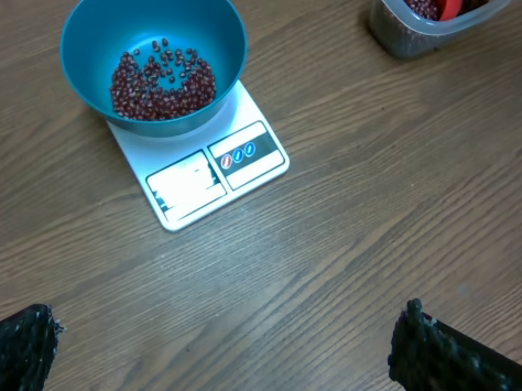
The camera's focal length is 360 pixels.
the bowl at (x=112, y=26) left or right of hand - left
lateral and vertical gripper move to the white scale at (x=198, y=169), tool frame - left 3.3 cm; down 6.5 cm
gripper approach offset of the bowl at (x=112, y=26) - 33.6 cm
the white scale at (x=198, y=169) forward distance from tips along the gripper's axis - 27.9 cm
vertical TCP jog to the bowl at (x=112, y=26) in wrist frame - up 7.0 cm
